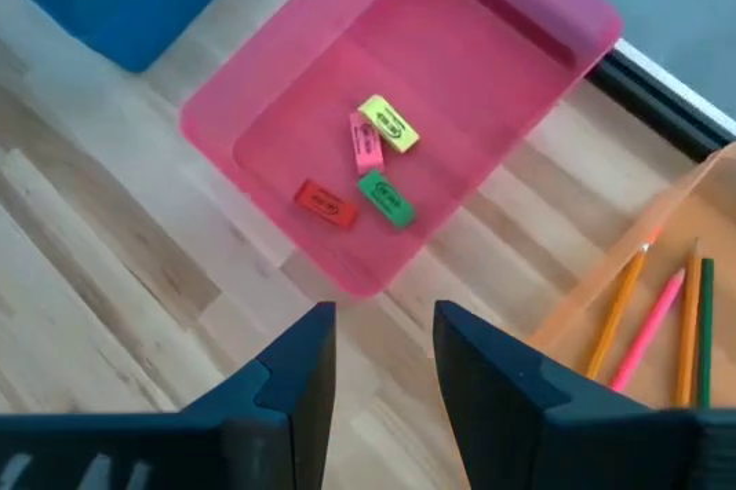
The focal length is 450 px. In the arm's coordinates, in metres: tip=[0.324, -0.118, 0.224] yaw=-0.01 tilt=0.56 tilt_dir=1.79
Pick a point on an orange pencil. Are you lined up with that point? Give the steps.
Orange pencil: pixel (692, 275)
Going straight down, the gripper lands at: (404, 324)
Gap right in the picture: about 0.205 m
Gap up in the picture: about 0.034 m
Picture right, in the arm's axes = (cos(yaw), sin(yaw)) = (cos(-0.01), sin(-0.01)) = (1.000, -0.010)
Picture up, in the arm's axes = (-sin(yaw), cos(yaw)) = (0.010, 1.000)
Move = gap right * picture right + gap up * picture up = 0.205 * (1.000, -0.010) + 0.034 * (0.010, 1.000) = (0.205, 0.032) m
Goal = tip + move = (0.324, -0.118) + (0.205, 0.032) = (0.529, -0.086) m
Length of the move = sqrt(0.205^2 + 0.032^2) = 0.207 m
Lined up (within 0.02 m)? 0.207 >= 0.02, so no
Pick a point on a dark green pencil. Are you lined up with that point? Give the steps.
Dark green pencil: pixel (704, 315)
Going straight down, the gripper lands at: (404, 324)
Gap right in the picture: about 0.210 m
Gap up in the picture: about 0.006 m
Picture right, in the arm's axes = (cos(yaw), sin(yaw)) = (cos(-0.01), sin(-0.01)) = (1.000, -0.010)
Picture up, in the arm's axes = (-sin(yaw), cos(yaw)) = (0.010, 1.000)
Move = gap right * picture right + gap up * picture up = 0.210 * (1.000, -0.010) + 0.006 * (0.010, 1.000) = (0.210, 0.004) m
Goal = tip + move = (0.324, -0.118) + (0.210, 0.004) = (0.534, -0.114) m
Length of the move = sqrt(0.210^2 + 0.004^2) = 0.210 m
Lined up (within 0.02 m)? 0.210 >= 0.02, so no
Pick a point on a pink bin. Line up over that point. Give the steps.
Pink bin: pixel (472, 58)
Going straight down, the gripper lands at: (404, 324)
Gap right in the picture: about 0.059 m
Gap up in the picture: about 0.212 m
Picture right, in the arm's axes = (cos(yaw), sin(yaw)) = (cos(-0.01), sin(-0.01)) = (1.000, -0.010)
Picture up, in the arm's axes = (-sin(yaw), cos(yaw)) = (0.010, 1.000)
Move = gap right * picture right + gap up * picture up = 0.059 * (1.000, -0.010) + 0.212 * (0.010, 1.000) = (0.061, 0.211) m
Goal = tip + move = (0.324, -0.118) + (0.061, 0.211) = (0.385, 0.093) m
Length of the move = sqrt(0.061^2 + 0.211^2) = 0.220 m
Lined up to begin with (within 0.02 m)? 0.220 >= 0.02, so no
